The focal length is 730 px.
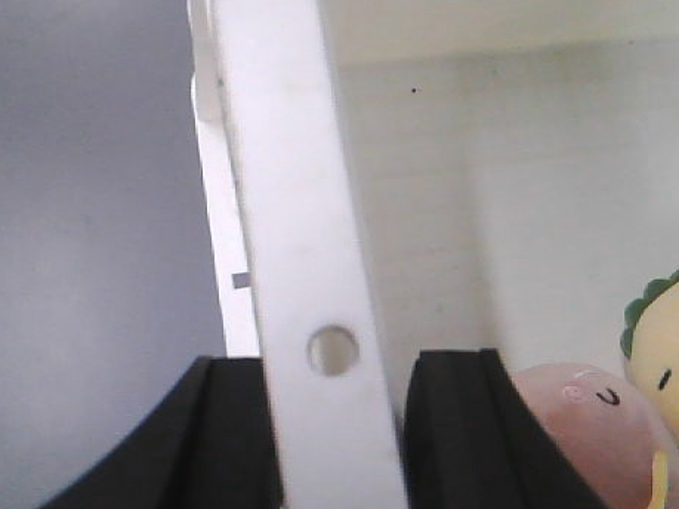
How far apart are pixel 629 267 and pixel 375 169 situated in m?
0.128

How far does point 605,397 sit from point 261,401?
0.193 meters

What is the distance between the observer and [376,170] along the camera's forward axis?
349 mm

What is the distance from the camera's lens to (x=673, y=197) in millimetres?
356

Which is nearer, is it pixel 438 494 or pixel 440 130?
pixel 438 494

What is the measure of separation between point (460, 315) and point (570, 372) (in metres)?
0.071

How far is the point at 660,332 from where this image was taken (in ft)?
0.950

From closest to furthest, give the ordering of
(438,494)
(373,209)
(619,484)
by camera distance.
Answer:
1. (438,494)
2. (619,484)
3. (373,209)

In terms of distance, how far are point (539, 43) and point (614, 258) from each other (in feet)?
0.371

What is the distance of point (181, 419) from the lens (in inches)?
3.60

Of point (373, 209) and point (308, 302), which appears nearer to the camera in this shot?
point (308, 302)

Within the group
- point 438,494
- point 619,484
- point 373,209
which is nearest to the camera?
point 438,494

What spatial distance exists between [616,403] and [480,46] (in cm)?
18.5

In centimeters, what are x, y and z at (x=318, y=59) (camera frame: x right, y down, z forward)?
(-0.3, -2.5, 9.4)

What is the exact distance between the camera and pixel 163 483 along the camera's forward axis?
0.256 ft

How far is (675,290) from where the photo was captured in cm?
29.6

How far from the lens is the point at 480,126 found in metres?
0.357

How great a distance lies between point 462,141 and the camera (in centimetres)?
35.5

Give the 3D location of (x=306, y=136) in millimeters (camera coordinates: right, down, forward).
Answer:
(-4, -15, 92)

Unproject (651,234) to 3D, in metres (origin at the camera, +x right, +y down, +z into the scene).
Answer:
(0.149, -0.010, 0.349)

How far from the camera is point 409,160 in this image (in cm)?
35.1

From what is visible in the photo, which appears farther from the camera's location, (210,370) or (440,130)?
(440,130)

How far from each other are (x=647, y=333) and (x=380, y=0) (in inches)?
6.81
